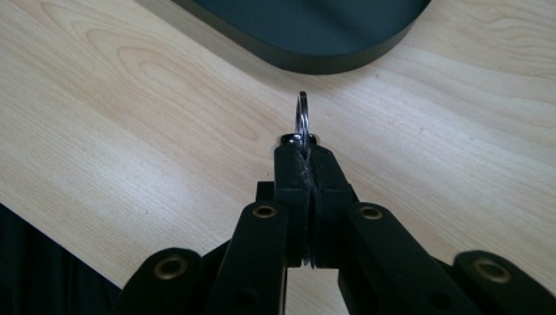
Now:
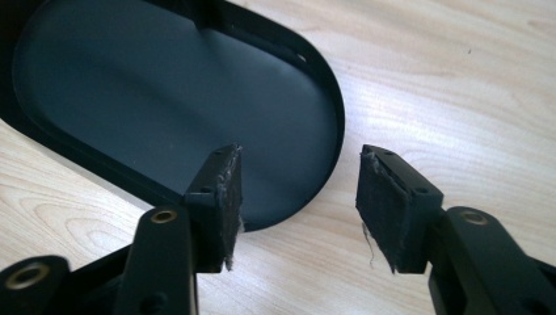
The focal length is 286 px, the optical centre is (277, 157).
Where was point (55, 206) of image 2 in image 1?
[108, 32]
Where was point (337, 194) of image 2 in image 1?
[417, 53]
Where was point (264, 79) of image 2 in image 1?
out of view
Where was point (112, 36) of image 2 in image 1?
out of view
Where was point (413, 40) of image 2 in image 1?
out of view
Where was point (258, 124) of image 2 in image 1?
out of view
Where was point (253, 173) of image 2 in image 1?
[328, 19]
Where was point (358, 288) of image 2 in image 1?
[427, 151]
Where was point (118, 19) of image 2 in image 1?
out of view
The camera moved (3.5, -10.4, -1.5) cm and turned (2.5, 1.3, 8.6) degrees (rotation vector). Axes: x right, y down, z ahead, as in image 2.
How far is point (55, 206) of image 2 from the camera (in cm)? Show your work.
In image 1: (108, 32)
Lens distortion: small
Without the rotation = (108, 32) rotated by (-2.5, -1.3, -8.6) degrees = (86, 72)
Parallax in y = 72 - 206 = -134 px
Pixels from centre = 72 - 157 = -85 px
Depth = (focal length * move down - pixels from centre * move ahead) / parallax = (286 * (-10.4) - (-85) * (-1.5)) / (-134) = (-2974.4 - 127.5) / (-134) = -3101.9 / (-134) = 23.1 cm
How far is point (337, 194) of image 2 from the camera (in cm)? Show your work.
In image 1: (417, 53)
Lens distortion: small
Without the rotation = (417, 53) rotated by (-2.5, -1.3, -8.6) degrees = (391, 49)
Parallax in y = 49 - 194 = -145 px
Pixels from centre = 49 - 157 = -108 px
Depth = (focal length * move down - pixels from centre * move ahead) / parallax = (286 * (-10.4) - (-108) * (-1.5)) / (-145) = (-2974.4 - 162) / (-145) = -3136.4 / (-145) = 21.6 cm
